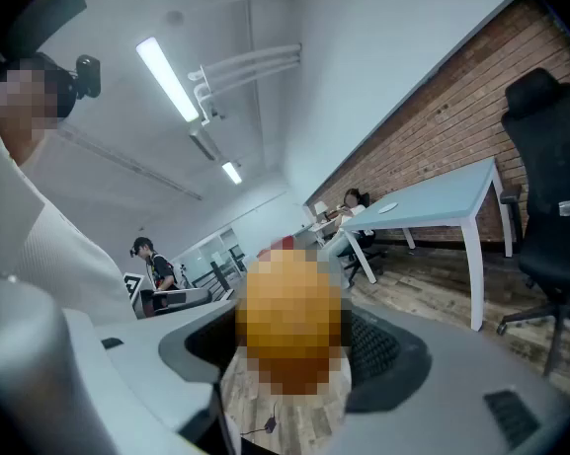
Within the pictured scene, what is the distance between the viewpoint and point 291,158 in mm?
3415

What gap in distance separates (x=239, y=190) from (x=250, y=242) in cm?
172.0

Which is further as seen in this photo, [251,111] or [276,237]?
[276,237]

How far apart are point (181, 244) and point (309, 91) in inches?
210.35

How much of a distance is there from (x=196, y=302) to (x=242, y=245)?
4.611 meters

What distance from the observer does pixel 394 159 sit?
4.049 feet

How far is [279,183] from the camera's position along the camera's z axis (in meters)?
4.843

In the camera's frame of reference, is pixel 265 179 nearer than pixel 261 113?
No

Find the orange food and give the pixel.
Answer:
[290,314]

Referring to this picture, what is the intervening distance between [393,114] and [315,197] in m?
2.932

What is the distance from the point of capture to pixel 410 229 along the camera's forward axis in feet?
4.691

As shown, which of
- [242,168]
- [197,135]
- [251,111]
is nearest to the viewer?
[197,135]

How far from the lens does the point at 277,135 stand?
126.56 inches

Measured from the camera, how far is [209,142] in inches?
79.51

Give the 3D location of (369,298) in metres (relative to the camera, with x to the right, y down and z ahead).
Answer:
(0.819, 0.695, 1.239)

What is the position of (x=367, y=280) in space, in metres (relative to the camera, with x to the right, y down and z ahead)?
(0.947, 0.615, 1.511)

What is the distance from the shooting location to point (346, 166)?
204.9 cm

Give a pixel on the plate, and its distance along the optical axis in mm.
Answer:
(386,207), 985 mm

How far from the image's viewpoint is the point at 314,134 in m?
2.059
